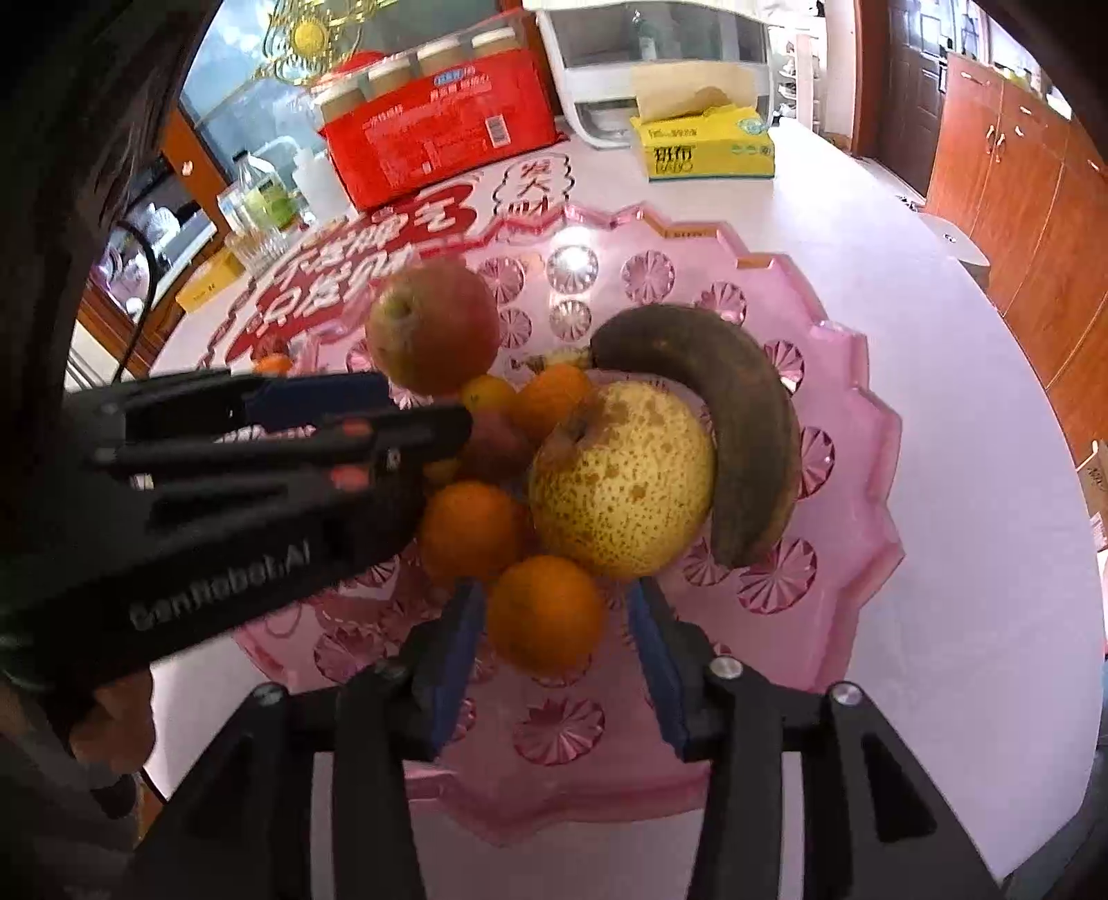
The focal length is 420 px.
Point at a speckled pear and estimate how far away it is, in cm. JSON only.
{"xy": [623, 477], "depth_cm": 12.3}
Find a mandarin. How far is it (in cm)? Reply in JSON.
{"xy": [546, 612], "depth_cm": 10.6}
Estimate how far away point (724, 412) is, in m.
0.135
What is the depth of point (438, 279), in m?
0.168
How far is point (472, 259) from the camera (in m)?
0.214
